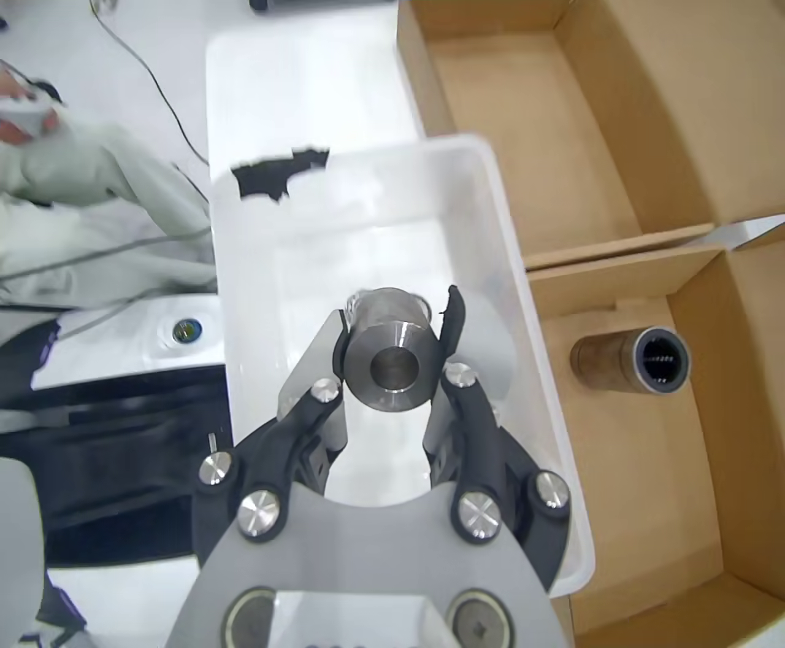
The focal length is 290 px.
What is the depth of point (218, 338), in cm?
50.2
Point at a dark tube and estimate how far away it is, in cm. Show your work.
Position in the image: (630, 364)
Endpoints: (630, 329), (630, 392)
Size in pixels = 392 - 329 = 63 px
Real size: about 4.7 cm
Depth = focal length * real size / size in pixels = 290 * 4.7 / 63 = 21.6 cm
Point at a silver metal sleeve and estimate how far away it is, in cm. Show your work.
Position in the image: (387, 361)
Endpoints: (347, 347), (440, 352)
Size in pixels = sqrt((440 - 347)^2 + (352 - 347)^2) = 93 px
Real size: about 3.3 cm
Depth = focal length * real size / size in pixels = 290 * 3.3 / 93 = 10.3 cm
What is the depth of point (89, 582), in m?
0.405
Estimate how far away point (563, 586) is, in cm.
15.3
